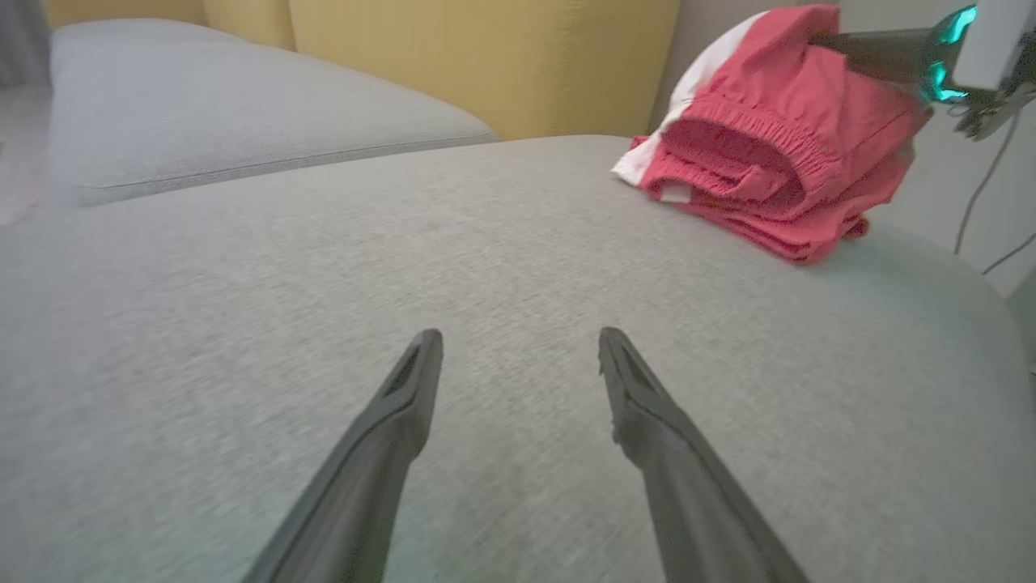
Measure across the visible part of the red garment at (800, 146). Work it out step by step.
Real size ≈ 15.6 cm
Edges: (691, 64), (877, 204)
Size in pixels = √((877 - 691)² + (204 - 64)²) = 233 px
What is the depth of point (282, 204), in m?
0.221
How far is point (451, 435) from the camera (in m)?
0.115
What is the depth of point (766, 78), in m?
0.250
